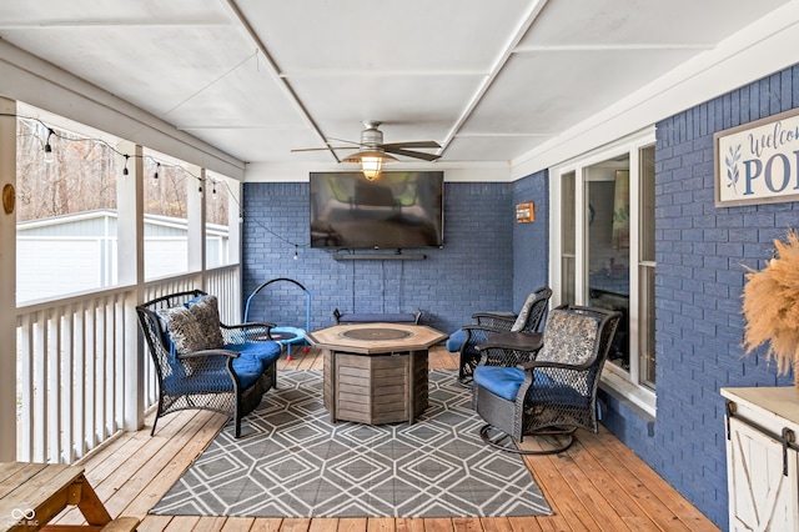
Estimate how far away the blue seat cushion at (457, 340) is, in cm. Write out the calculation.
Endpoints: (463, 329), (449, 352)
True size ≈ 27.6 cm
Size in pixels = √((463 - 449)² + (352 - 329)²) = 27 px
Focal length ≈ 480 px
Distance = focal length × true size / size in pixels = 480 × 27.6 / 27 = 490.7 cm
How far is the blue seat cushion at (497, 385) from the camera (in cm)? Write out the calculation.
Endpoints: (475, 369), (520, 387)
True size ≈ 36.0 cm
Size in pixels = √((520 - 475)² + (387 - 369)²) = 48 px
Distance = focal length × true size / size in pixels = 480 × 36.0 / 48 = 360.0 cm
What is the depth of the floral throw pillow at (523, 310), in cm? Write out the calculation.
Endpoints: (534, 292), (515, 331)
True size ≈ 42.2 cm
Size in pixels = √((534 - 515)² + (331 - 292)²) = 43 px
Distance = focal length × true size / size in pixels = 480 × 42.2 / 43 = 471.1 cm
